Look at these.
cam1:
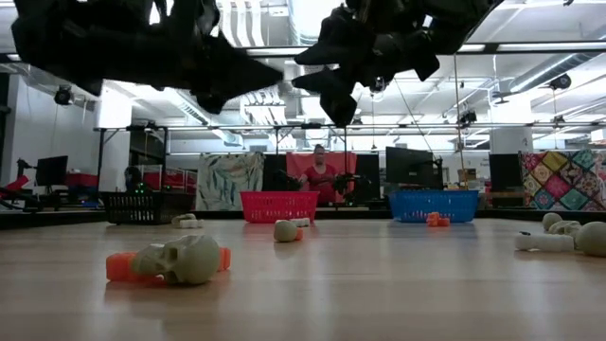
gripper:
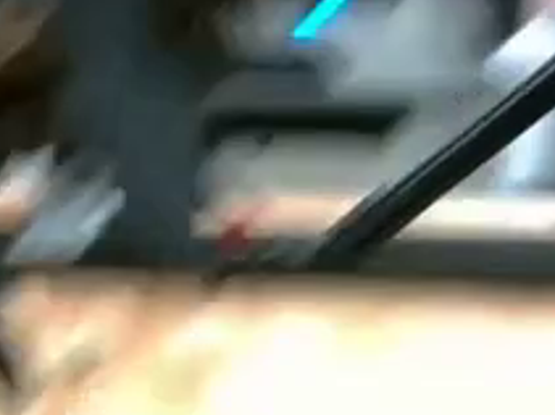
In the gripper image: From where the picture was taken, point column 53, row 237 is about 58.9 cm away.
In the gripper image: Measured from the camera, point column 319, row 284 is 60.0 cm away.
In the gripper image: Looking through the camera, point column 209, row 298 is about 56.8 cm away.
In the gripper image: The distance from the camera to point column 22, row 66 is 16.9 cm.
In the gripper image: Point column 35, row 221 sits 61.8 cm from the camera.
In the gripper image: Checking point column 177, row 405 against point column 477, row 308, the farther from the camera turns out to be point column 477, row 308.
